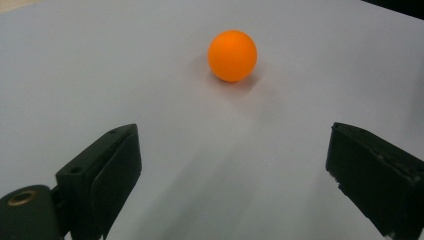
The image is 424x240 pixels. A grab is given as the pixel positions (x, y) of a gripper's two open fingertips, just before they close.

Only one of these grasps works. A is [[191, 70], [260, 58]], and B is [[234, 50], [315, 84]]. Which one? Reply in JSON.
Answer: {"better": "A", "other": "slips"}

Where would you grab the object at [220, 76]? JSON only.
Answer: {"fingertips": [[192, 74], [265, 63]]}

